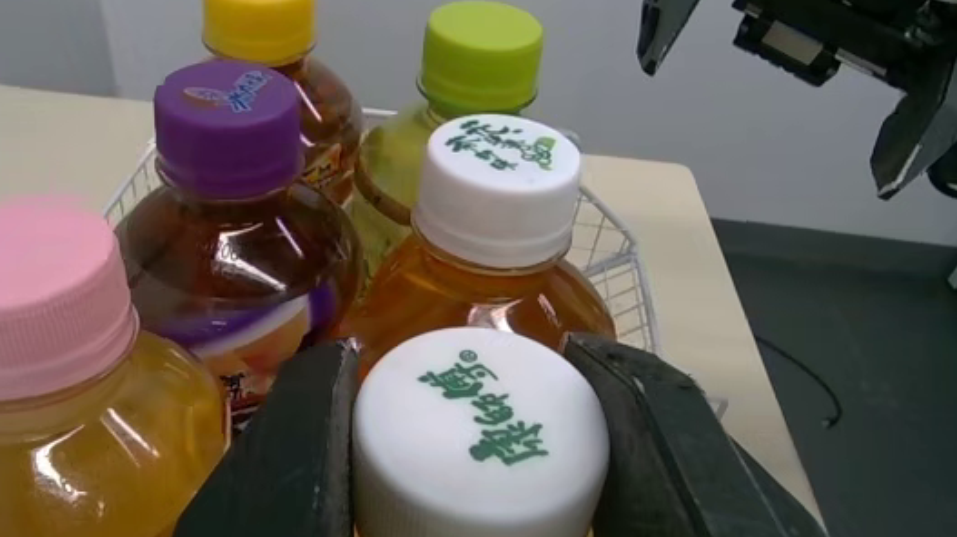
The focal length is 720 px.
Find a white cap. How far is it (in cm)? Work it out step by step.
Location: (483, 465)
Opposite edges: (356, 468), (607, 468)
Size in the image = 607 - 356 = 251 px
Real size ~ 2.8 cm
Distance = focal length * real size / size in the image = 720 * 2.8 / 251 = 8.0 cm
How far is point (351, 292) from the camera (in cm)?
19.7
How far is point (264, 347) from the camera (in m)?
0.179
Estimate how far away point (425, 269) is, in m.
0.134
